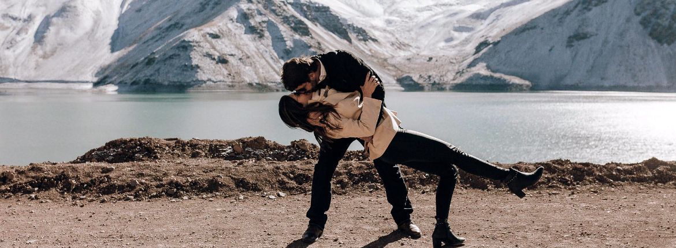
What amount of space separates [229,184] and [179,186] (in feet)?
2.27

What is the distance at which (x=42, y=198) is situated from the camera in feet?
26.0

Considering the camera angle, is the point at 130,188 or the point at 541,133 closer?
the point at 130,188

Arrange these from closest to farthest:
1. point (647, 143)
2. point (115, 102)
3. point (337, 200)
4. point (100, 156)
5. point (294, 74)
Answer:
point (294, 74) < point (337, 200) < point (100, 156) < point (647, 143) < point (115, 102)

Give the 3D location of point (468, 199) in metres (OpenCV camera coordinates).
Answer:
(1.74, 1.01, 7.63)

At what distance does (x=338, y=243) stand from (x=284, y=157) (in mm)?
5208

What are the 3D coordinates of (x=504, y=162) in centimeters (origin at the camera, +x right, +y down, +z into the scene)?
(742, 171, 2544)

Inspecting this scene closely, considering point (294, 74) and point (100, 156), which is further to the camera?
point (100, 156)

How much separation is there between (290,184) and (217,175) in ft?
3.66

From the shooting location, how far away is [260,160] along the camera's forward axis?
1048 cm

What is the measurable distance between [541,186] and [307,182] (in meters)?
3.37

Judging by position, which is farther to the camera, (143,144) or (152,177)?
(143,144)

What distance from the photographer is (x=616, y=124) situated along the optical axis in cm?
4059

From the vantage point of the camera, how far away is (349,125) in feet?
16.2

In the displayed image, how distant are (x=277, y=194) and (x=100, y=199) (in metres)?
2.39

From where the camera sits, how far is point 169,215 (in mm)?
6934

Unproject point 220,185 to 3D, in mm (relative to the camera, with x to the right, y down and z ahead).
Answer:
(-1681, 880, 8164)

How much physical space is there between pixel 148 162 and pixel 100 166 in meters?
0.70

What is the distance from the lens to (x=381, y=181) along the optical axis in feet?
27.6

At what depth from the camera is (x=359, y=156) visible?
34.8ft

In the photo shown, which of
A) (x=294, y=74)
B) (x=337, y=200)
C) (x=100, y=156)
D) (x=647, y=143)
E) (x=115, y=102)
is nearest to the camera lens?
(x=294, y=74)

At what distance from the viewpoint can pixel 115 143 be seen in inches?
436

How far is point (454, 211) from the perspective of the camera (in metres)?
6.95
